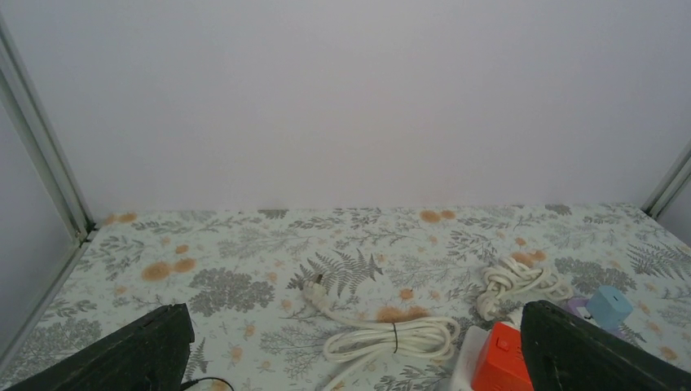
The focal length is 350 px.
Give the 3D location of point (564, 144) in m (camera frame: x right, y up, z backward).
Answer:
(0.423, 0.097, -0.682)

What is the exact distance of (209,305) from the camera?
498 millimetres

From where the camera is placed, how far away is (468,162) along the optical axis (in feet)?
2.231

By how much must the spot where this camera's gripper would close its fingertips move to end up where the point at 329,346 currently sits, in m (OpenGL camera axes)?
(-0.023, -0.154, -0.340)

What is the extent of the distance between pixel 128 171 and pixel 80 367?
0.638m

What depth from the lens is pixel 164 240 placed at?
1.951ft

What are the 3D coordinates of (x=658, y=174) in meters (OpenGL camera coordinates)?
(0.680, 0.043, -0.761)

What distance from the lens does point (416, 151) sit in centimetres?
65.0

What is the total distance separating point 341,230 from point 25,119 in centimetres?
50.7

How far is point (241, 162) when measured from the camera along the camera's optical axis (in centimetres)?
62.0

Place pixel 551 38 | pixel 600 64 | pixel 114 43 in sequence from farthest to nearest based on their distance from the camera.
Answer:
pixel 600 64, pixel 551 38, pixel 114 43

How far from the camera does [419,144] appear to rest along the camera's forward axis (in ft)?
2.109

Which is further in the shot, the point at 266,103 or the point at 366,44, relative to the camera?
the point at 266,103

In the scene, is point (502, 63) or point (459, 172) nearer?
point (502, 63)

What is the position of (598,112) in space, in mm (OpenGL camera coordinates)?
(467, 152, -648)

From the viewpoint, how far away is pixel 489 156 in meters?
0.677

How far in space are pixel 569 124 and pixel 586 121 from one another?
0.111 feet

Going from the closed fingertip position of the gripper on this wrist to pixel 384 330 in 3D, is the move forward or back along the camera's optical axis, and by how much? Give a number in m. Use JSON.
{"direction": "forward", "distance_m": 0.352}

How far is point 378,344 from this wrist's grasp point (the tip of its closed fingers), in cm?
37.8

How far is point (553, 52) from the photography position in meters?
0.570

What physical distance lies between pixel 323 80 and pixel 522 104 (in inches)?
13.92

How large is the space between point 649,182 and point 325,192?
2.358 ft

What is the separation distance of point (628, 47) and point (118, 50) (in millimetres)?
796

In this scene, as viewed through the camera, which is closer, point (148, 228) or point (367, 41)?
point (367, 41)

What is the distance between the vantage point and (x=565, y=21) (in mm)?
543

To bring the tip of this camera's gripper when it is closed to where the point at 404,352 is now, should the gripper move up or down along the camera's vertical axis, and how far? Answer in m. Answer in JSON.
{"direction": "down", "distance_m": 0.167}

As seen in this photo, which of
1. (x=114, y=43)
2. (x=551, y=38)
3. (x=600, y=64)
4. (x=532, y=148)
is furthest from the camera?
(x=532, y=148)
